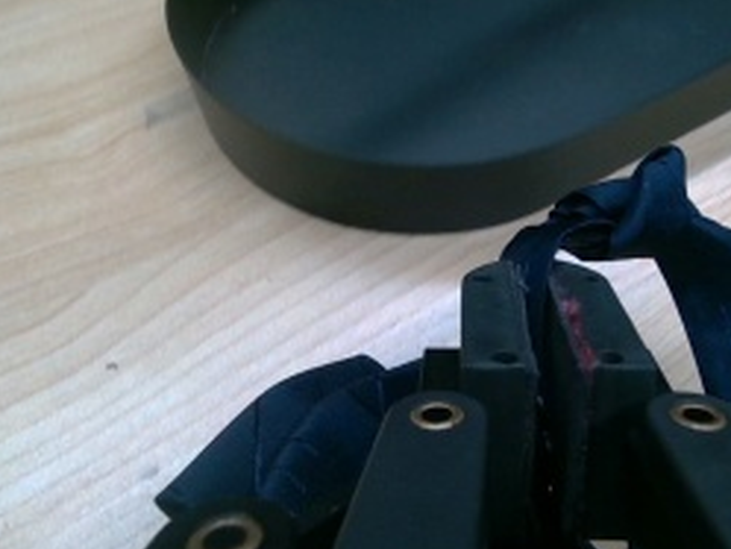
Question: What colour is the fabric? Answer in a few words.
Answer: Dark navy blue

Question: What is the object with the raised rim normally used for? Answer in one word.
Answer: Holding

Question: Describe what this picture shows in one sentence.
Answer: A dark gripper holds a piece of navy blue fabric between its jaws, next to a dark tray with rounded ends on a light wooden surface.

Question: Where along the depth axis is the black oval tray at 535,60, counting from the camera (m)? Roughly is fine. Digits only.
Answer: 0.22

Question: What distance is there between the surface at 374,24 and the black oval tray at 535,60 (m)? Roughly is fine. Digits only.
Answer: 0.06

